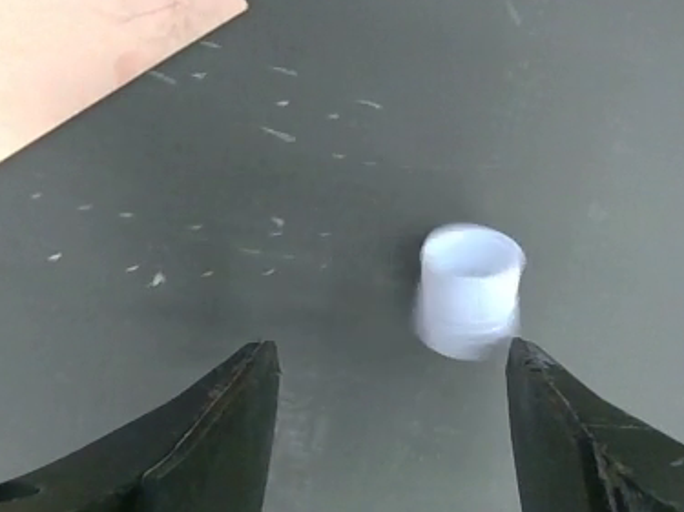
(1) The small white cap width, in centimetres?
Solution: 2.1
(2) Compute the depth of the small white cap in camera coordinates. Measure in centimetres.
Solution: 14.7
